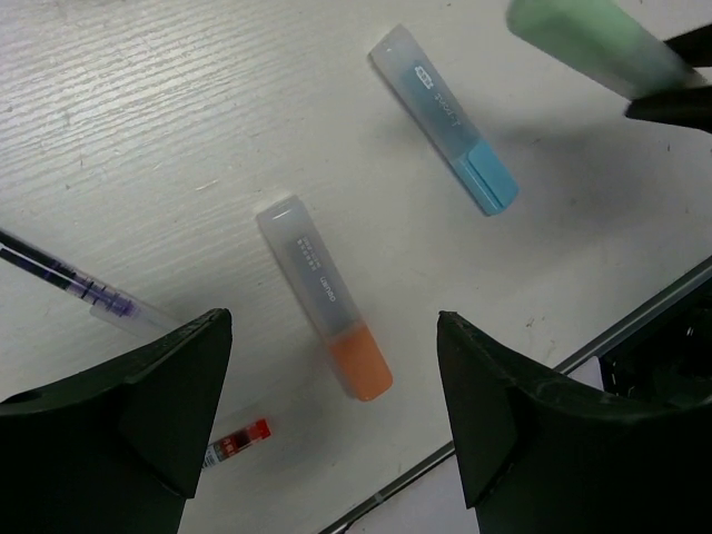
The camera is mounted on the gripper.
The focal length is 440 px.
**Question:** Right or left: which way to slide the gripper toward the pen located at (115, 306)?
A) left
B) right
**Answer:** A

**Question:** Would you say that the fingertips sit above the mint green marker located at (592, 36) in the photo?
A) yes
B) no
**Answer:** B

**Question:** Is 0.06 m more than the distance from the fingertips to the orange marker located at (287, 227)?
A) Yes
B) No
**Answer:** B

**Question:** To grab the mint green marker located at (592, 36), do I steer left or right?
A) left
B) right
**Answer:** B

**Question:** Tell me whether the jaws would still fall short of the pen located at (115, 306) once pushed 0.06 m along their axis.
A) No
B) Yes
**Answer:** A

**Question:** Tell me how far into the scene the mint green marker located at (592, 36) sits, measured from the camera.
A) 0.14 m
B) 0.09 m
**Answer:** A

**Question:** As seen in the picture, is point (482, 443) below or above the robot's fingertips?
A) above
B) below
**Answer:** B

